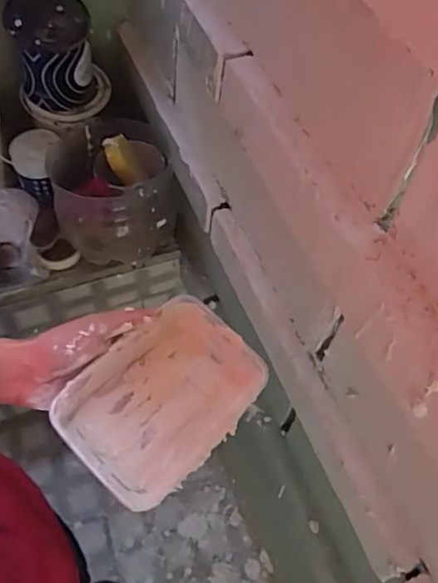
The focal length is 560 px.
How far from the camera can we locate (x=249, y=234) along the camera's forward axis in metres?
0.92

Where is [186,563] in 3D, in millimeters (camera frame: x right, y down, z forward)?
(-80, 680, 1384)

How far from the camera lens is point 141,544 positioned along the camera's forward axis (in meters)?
1.40

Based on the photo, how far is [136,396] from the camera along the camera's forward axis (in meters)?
0.49

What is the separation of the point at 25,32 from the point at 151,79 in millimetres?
250

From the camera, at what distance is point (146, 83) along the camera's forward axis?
44.52 inches

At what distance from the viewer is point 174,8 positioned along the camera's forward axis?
846mm

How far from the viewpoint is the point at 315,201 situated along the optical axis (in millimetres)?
604

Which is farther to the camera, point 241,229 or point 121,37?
point 121,37

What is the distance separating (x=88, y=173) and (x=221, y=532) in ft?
3.11

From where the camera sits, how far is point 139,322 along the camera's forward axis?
18.53 inches

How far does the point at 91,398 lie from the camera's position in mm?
481

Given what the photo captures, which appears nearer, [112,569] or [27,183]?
[27,183]

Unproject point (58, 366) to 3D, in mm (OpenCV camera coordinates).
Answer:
(-127, 59, 441)

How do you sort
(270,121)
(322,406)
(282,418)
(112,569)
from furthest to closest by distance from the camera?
(112,569) → (282,418) → (322,406) → (270,121)

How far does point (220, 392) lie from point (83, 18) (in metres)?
0.83

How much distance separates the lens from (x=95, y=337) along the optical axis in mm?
446

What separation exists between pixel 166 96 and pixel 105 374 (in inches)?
30.61

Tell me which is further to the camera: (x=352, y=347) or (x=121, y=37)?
(x=121, y=37)

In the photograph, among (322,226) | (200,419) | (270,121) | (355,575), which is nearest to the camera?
(200,419)

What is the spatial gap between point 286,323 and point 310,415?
0.14m

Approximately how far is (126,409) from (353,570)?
1.988 ft

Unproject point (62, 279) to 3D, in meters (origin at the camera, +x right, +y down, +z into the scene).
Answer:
(-0.330, -0.025, 1.182)
